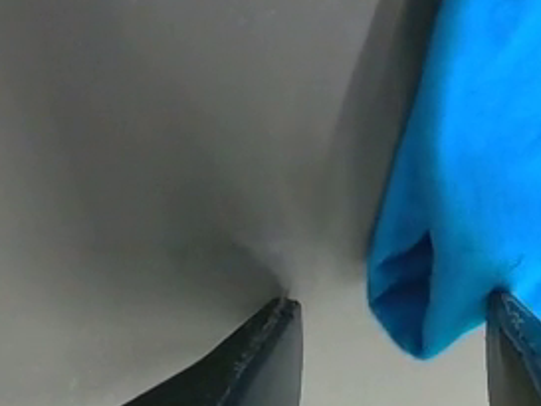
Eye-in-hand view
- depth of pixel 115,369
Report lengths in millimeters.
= 142
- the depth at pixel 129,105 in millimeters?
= 116
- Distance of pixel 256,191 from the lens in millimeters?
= 134
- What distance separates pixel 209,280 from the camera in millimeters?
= 140
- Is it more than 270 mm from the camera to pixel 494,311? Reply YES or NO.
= NO
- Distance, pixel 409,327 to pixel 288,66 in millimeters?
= 61
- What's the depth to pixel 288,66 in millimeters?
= 123
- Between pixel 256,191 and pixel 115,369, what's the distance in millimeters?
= 41
